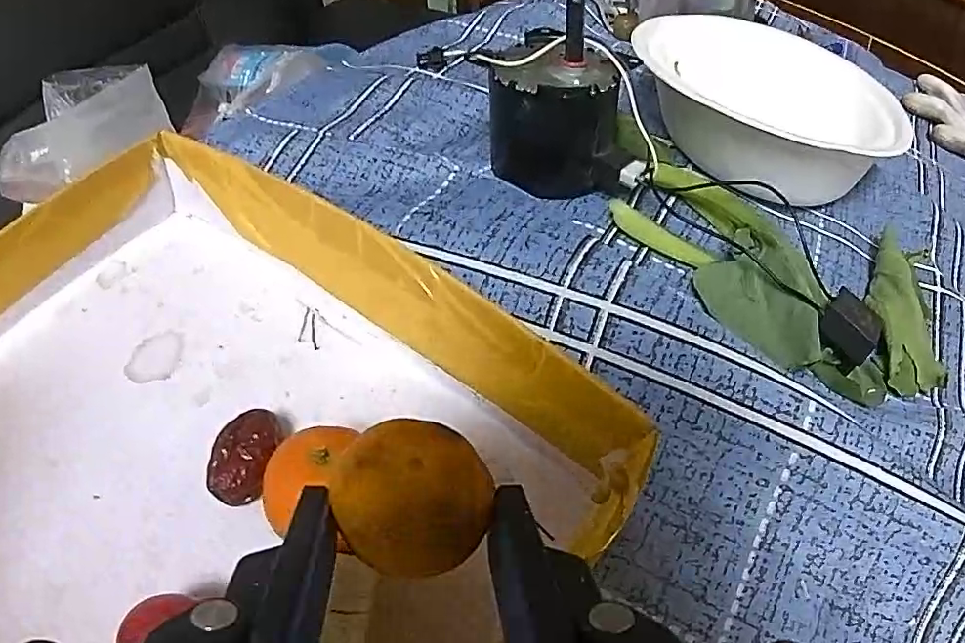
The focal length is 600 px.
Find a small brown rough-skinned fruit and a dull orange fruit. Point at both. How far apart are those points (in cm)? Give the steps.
Small brown rough-skinned fruit: at (243, 448), depth ≈ 16.5 cm
Dull orange fruit: at (308, 457), depth ≈ 14.7 cm
Offset across the image ≈ 2.2 cm
Depth offset = 16.5 - 14.7 = 1.8 cm
Total distance = √(offset across the image² + depth offset²) = √(2.2² + 1.8²) = 2.8 cm
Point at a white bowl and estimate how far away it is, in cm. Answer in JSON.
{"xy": [758, 103], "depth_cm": 26.7}
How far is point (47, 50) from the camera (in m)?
0.69
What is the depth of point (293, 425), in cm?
18.4
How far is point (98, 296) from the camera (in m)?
0.23
